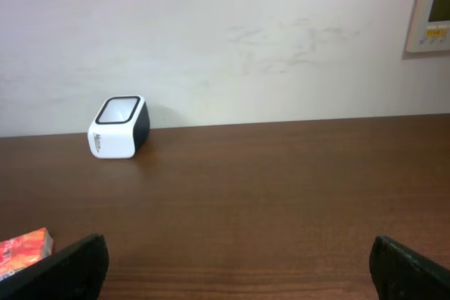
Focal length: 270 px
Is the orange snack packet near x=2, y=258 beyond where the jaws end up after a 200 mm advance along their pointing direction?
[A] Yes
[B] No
B
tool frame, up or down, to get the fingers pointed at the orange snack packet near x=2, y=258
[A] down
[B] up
A
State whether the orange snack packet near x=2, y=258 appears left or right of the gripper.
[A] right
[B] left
B
